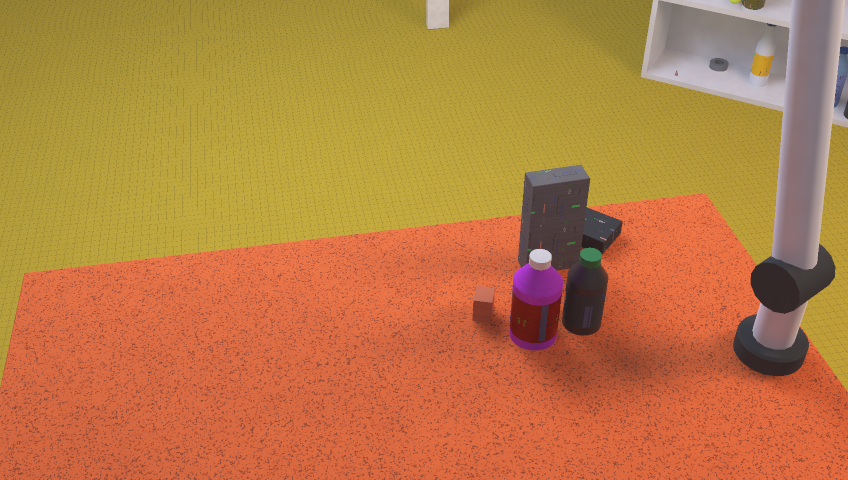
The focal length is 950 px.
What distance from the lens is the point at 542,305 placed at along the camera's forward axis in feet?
4.27

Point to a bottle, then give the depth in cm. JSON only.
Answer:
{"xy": [585, 294], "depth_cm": 133.0}

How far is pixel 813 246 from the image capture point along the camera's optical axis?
47.62 inches

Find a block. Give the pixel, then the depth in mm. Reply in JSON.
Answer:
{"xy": [483, 304], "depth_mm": 1380}

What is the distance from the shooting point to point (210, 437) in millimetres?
1234

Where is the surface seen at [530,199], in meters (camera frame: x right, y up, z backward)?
(0.157, 0.060, -1.397)

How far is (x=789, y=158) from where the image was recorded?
1157mm

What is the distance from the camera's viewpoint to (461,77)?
3.28 m

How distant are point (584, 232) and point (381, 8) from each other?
7.852ft

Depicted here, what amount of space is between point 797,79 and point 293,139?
6.742 ft

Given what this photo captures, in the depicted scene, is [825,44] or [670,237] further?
[670,237]

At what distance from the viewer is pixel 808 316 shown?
2346 mm

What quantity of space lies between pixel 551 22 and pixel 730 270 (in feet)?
7.51

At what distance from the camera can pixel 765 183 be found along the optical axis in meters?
2.79

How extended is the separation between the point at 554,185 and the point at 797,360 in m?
0.41

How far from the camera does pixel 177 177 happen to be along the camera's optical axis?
2.81m

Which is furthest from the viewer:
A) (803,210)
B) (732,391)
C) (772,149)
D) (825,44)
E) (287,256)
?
(772,149)

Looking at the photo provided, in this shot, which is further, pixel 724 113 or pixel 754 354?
pixel 724 113

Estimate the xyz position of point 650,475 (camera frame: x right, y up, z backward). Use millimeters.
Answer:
(284, -295, -1187)
